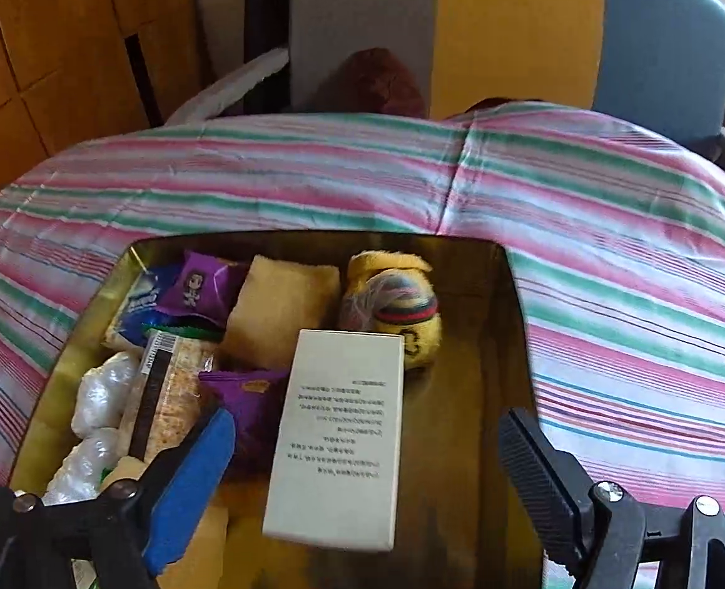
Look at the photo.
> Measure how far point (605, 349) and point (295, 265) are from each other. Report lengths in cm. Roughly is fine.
22
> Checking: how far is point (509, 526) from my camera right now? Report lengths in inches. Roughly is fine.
6
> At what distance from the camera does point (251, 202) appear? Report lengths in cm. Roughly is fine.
36
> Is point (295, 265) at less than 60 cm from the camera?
Yes
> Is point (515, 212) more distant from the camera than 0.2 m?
Yes
